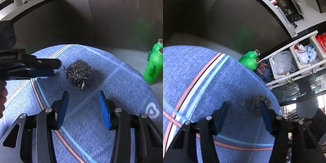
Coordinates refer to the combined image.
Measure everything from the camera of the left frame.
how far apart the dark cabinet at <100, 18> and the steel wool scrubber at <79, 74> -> 79.0 centimetres
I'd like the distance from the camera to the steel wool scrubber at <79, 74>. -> 14.3 centimetres
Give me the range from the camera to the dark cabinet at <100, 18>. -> 72.1 centimetres
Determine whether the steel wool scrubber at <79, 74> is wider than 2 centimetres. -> yes
